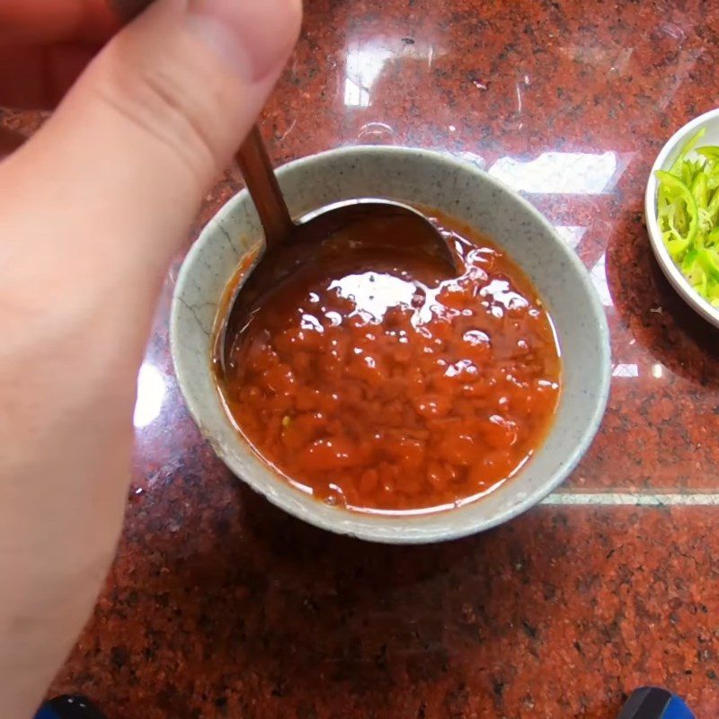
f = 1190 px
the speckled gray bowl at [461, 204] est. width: 12 centimetres
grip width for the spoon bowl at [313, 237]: 5 centimetres
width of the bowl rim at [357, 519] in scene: 11 centimetres
